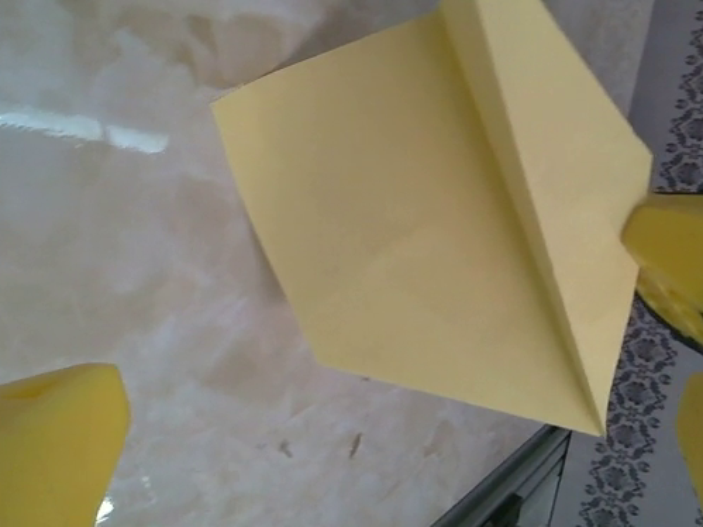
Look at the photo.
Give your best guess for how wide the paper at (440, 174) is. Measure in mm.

139mm

